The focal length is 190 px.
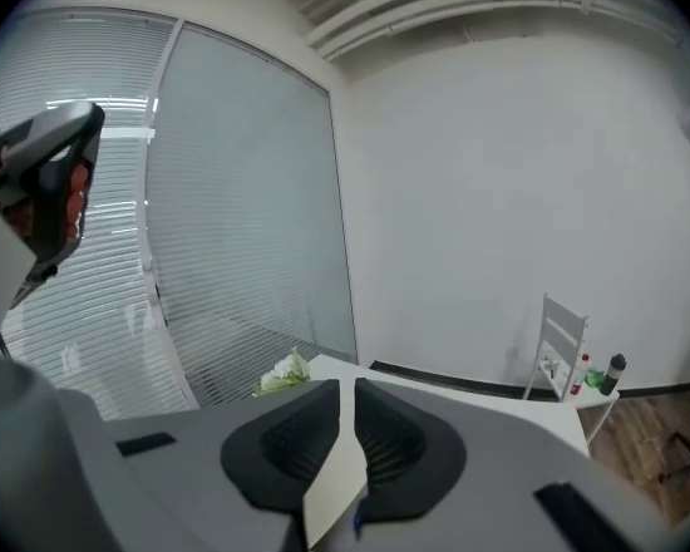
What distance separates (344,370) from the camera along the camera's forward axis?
53.2cm

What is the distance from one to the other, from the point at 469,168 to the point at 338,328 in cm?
135.0

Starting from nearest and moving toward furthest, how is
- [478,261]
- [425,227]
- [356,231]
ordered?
1. [478,261]
2. [425,227]
3. [356,231]

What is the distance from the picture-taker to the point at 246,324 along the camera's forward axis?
0.75 meters

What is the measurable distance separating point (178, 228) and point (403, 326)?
53.89 inches

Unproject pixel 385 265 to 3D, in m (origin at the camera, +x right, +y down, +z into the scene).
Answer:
(0.276, -0.074, 1.270)

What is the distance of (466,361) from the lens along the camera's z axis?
1086 millimetres

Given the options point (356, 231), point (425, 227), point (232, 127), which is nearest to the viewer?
point (232, 127)

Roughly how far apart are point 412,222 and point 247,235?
0.95 m

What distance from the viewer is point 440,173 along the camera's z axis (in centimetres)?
102.7

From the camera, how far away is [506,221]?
87.1 centimetres

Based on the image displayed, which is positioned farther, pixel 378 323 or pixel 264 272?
pixel 378 323

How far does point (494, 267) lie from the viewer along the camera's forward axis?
3.087 feet

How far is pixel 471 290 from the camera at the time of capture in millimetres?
1026

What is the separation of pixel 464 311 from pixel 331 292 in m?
0.86

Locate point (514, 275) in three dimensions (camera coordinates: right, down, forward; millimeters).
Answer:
(968, -17, 872)

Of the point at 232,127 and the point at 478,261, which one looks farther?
the point at 478,261

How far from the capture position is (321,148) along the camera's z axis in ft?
3.60

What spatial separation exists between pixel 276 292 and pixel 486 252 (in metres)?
1.18

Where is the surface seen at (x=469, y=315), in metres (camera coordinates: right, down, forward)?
(0.772, 0.236, 1.034)

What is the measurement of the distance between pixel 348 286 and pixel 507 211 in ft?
3.75

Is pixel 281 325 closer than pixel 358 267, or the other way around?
pixel 281 325

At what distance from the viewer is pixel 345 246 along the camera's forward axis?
1.35 meters
